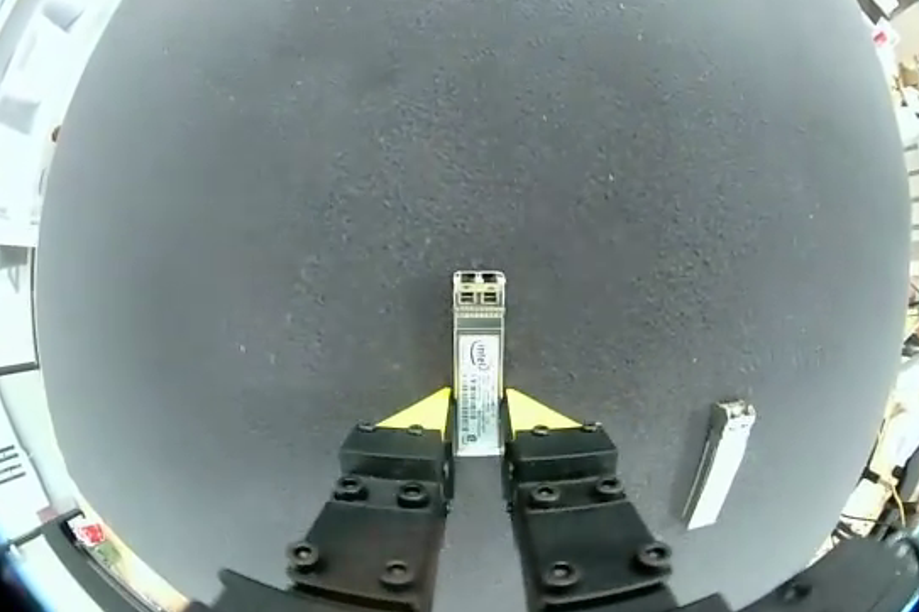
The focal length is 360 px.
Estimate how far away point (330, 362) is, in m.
0.103
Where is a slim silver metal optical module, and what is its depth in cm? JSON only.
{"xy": [478, 288], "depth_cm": 10.0}
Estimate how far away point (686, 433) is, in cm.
9.7
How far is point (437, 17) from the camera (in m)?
0.109
